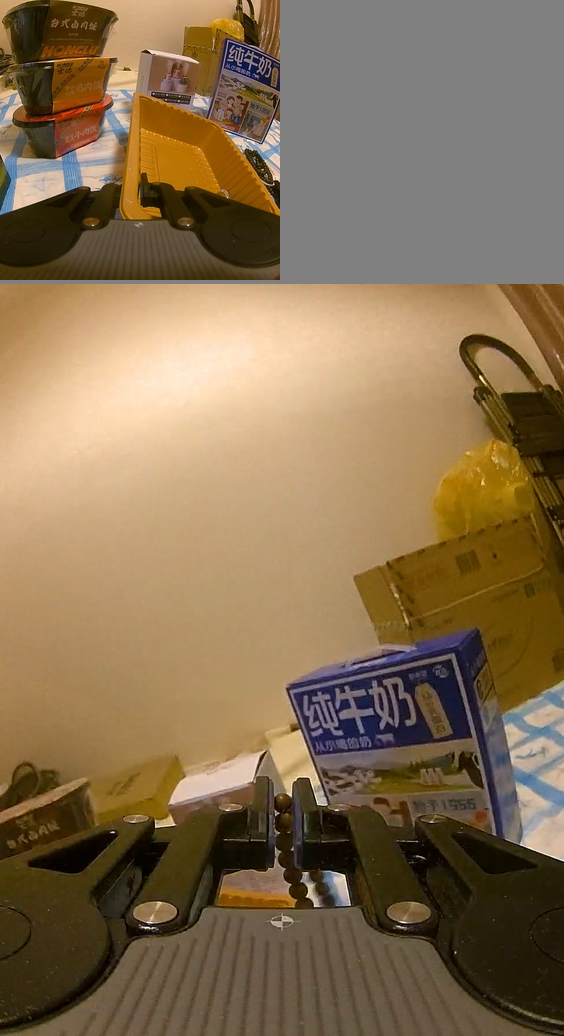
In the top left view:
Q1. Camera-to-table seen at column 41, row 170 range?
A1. 22.5 cm

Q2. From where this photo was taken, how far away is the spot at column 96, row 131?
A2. 31.7 cm

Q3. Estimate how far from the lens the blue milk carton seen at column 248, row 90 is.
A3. 37.6 cm

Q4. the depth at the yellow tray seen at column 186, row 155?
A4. 30.7 cm

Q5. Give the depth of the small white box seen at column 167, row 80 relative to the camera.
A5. 36.0 cm

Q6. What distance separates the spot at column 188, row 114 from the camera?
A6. 32.3 cm

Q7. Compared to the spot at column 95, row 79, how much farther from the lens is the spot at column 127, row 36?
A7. 71.1 cm

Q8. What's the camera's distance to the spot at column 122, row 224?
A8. 5.7 cm

